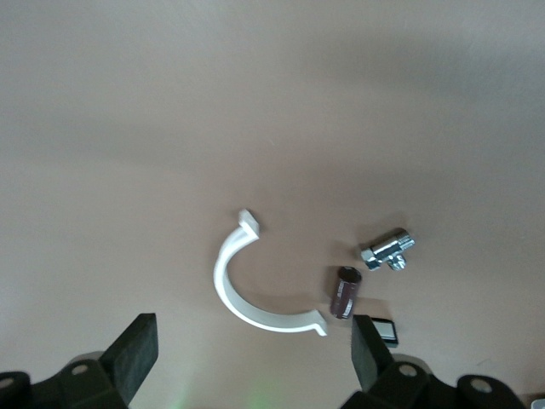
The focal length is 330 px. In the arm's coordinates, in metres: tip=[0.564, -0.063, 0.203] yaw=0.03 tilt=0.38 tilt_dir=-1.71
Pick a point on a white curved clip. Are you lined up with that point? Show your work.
White curved clip: pixel (307, 321)
Going straight down, the gripper lands at: (277, 178)
Gap right in the image ≈ 0.036 m
Gap up in the image ≈ -0.198 m
Image right, in the arm's axes = (cos(yaw), sin(yaw)) = (cos(0.03), sin(0.03)) = (1.000, 0.030)
Image up, in the arm's axes = (-sin(yaw), cos(yaw)) = (-0.030, 1.000)
Move = gap right × image right + gap up × image up = 0.036 × (1.000, 0.030) + (-0.198) × (-0.030, 1.000) = (0.042, -0.197) m
New position = tip + move = (0.564, -0.063) + (0.042, -0.197) = (0.606, -0.260) m
Distance to move = √(0.042² + (-0.197)²) = 0.201 m
Lined up (within 0.02 m)? 0.201 ≥ 0.02, so no
